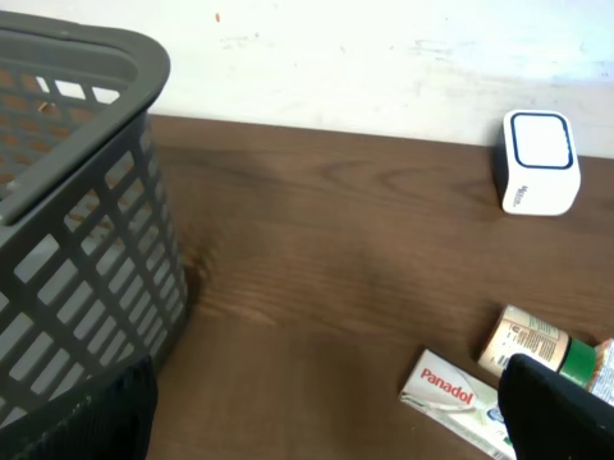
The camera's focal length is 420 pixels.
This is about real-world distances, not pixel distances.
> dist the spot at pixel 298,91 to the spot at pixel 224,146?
Estimated: 5.5 inches.
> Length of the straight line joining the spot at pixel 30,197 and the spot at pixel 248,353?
About 11.1 inches apart.
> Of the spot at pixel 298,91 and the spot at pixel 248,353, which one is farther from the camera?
the spot at pixel 298,91
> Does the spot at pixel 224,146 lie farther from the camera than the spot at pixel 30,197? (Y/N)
Y
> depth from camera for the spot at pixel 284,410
Close to 15.2 inches.
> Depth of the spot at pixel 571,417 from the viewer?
I'd say 2.6 inches.
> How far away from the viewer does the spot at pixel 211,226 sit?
Close to 21.2 inches.
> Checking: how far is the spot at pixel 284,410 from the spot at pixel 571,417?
Looks like 13.9 inches.
